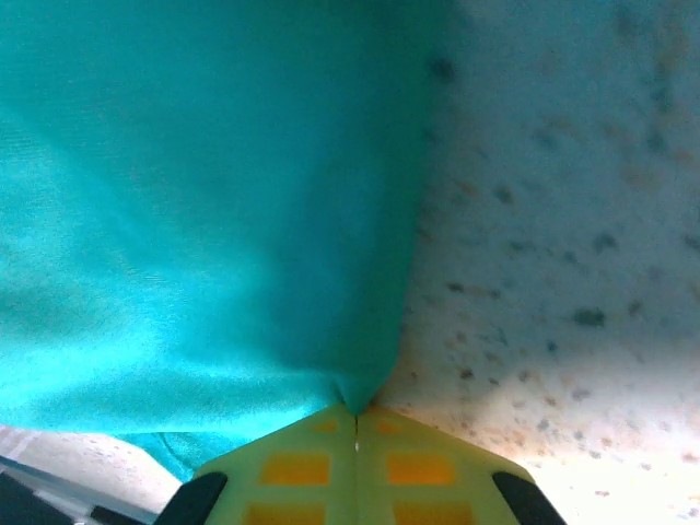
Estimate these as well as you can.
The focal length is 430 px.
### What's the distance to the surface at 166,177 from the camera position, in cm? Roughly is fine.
6 cm, roughly.

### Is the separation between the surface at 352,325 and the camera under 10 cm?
yes

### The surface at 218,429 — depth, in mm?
Maybe 110 mm.

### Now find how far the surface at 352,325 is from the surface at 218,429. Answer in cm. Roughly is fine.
About 6 cm, straight-line.

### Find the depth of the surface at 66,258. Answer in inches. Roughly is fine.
I'd say 3 in.

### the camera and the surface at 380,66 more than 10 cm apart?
no

